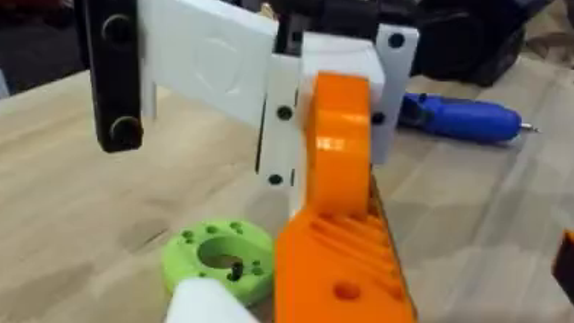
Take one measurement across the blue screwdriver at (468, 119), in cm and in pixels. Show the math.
Real size ≈ 4.3 cm
Edges: (466, 138), (471, 101)
Size in the image = √((471 − 466)² + (138 − 101)²) = 37 px
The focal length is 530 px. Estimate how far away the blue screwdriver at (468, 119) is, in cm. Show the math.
Distance from the camera = focal length × real size / size in the image = 530 × 4.3 / 37 = 61.6 cm
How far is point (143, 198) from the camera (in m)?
0.484
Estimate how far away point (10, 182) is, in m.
0.485
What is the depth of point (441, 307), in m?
0.404
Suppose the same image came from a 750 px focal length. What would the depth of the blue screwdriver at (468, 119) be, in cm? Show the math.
Distance from the camera = focal length × real size / size in the image = 750 × 4.3 / 37 = 87.2 cm
